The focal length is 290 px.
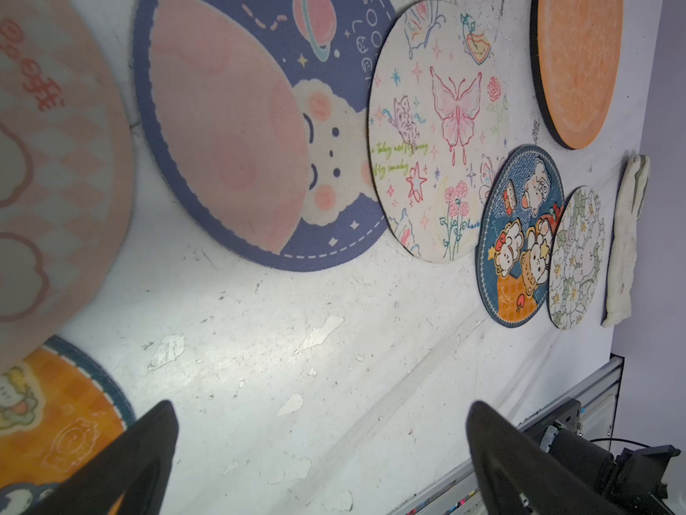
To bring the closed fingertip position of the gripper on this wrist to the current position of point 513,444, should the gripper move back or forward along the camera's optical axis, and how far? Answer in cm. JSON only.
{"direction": "back", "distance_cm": 1.7}

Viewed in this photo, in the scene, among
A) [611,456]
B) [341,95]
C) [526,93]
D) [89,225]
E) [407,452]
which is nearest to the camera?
[89,225]

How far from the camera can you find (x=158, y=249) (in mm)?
133

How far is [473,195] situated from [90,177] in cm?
26.7

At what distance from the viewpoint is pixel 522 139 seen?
298mm

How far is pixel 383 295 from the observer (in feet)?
0.713

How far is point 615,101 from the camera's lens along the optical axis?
1.370ft

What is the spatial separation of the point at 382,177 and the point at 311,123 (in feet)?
0.197

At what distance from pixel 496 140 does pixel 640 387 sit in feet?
2.009

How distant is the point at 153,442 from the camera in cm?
7.8

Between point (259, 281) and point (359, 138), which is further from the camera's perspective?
point (359, 138)

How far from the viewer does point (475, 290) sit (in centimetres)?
28.3

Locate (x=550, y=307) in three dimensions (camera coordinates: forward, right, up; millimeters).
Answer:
(374, 256, -57)

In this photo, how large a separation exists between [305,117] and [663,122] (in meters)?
0.667

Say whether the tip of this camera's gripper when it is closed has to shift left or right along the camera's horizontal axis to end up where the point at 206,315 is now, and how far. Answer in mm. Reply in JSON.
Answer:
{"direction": "left", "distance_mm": 67}

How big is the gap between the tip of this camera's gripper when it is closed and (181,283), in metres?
0.095

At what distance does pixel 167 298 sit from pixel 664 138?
757mm

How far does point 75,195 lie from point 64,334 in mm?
56

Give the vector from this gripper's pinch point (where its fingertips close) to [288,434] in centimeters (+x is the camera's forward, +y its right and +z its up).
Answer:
(9.0, -3.0, -5.7)

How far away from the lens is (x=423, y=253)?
23.4 centimetres

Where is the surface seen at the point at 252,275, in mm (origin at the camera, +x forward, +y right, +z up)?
(160, -51, -9)

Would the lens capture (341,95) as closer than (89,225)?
No

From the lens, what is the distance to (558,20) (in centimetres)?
29.8

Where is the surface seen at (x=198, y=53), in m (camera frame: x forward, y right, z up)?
(0.132, -0.068, 0.090)

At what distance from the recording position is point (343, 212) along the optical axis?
0.188 metres

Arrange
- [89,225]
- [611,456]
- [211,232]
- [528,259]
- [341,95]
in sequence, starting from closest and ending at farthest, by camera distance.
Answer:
[89,225]
[211,232]
[341,95]
[528,259]
[611,456]

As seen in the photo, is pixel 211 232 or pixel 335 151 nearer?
pixel 211 232
